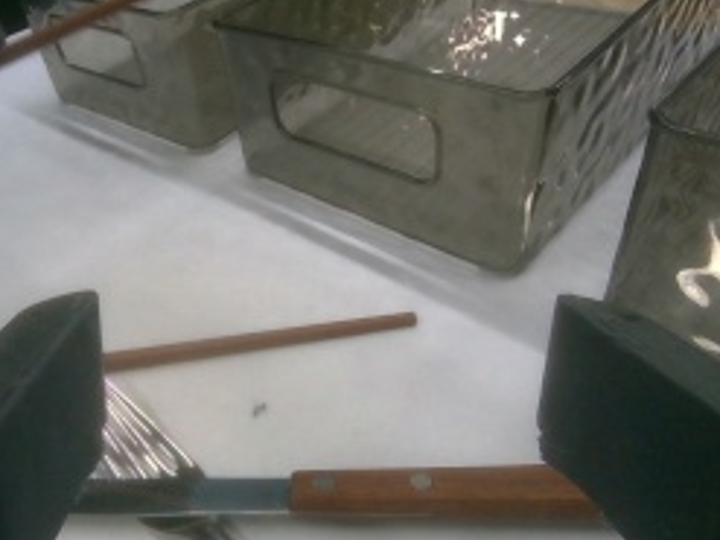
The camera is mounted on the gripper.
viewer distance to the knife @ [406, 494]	6.9in.
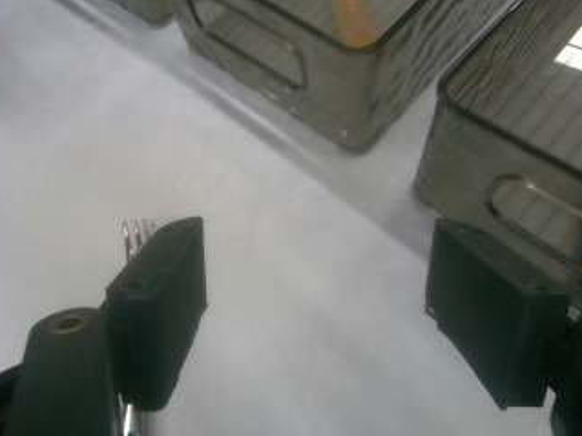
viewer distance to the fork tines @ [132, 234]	8.6in.
